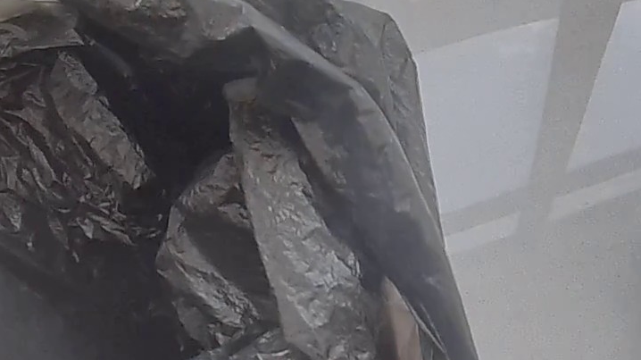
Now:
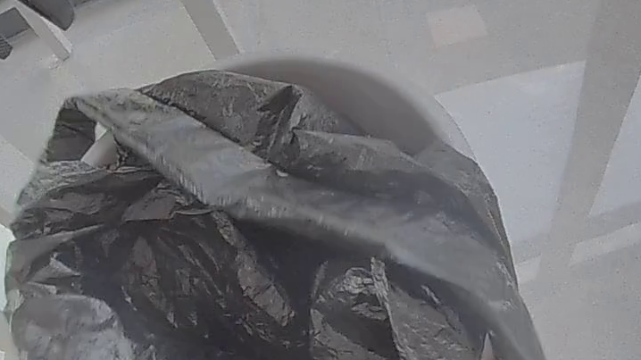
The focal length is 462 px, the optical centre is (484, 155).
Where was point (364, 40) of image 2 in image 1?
out of view
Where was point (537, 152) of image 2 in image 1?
[504, 85]
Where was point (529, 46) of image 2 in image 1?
out of view
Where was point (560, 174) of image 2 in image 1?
[529, 108]
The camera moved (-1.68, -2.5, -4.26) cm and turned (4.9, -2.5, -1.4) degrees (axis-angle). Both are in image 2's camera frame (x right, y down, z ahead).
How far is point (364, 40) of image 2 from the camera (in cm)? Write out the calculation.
In image 1: out of view, so can't triangulate
Estimated depth ≈ 58.3 cm
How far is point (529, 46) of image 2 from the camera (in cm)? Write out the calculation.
In image 1: out of view, so can't triangulate
Estimated depth ≈ 56.8 cm
